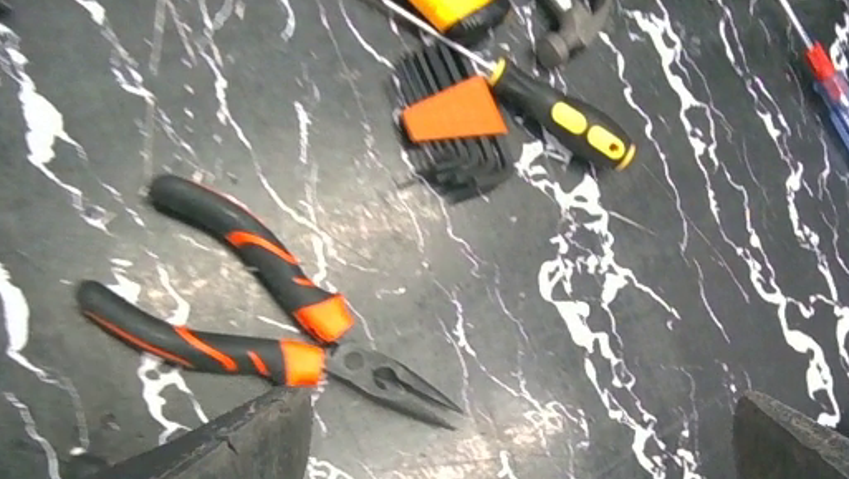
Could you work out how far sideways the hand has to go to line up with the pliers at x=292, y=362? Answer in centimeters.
9 to the left
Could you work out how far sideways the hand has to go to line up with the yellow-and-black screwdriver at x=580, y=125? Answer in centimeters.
3 to the right
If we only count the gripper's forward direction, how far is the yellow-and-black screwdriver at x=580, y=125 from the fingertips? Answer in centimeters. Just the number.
23
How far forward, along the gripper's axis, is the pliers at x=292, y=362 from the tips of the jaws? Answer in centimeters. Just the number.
9
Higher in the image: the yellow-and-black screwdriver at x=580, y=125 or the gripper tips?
the yellow-and-black screwdriver at x=580, y=125
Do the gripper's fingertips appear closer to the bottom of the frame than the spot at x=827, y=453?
no
